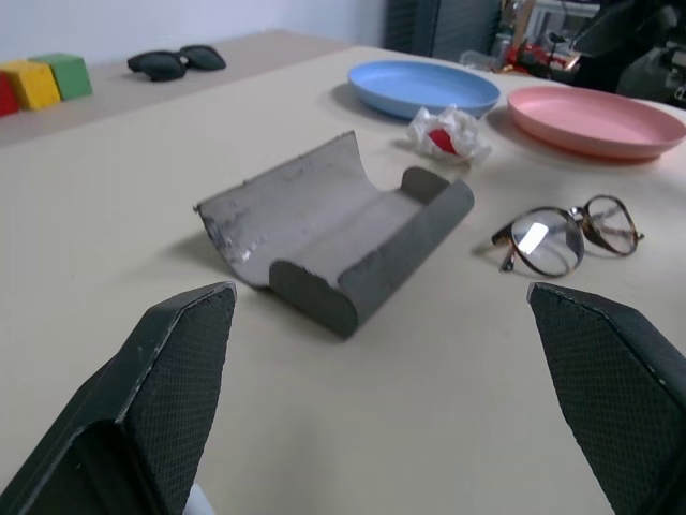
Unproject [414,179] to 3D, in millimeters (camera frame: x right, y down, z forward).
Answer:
(54, -61, 324)

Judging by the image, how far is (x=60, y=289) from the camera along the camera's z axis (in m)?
0.231

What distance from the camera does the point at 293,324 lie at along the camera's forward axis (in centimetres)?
22.1

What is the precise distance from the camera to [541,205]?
0.347 metres

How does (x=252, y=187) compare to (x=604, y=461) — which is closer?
(x=604, y=461)

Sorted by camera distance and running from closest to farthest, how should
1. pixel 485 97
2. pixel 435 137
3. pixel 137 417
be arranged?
pixel 137 417 < pixel 435 137 < pixel 485 97

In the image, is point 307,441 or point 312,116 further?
point 312,116

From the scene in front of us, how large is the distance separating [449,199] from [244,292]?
147 millimetres

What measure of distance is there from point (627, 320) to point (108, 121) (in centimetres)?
49.6

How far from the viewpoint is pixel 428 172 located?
31.5 cm

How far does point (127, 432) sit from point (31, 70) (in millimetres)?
527

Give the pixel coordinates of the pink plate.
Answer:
(595, 119)

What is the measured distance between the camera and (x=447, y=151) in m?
0.390

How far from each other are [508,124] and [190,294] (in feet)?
1.639

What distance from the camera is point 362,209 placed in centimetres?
31.9

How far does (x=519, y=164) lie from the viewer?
0.410 meters

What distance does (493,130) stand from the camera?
0.482 meters

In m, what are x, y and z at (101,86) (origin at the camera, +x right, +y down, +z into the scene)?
(-0.306, -0.220, 0.530)
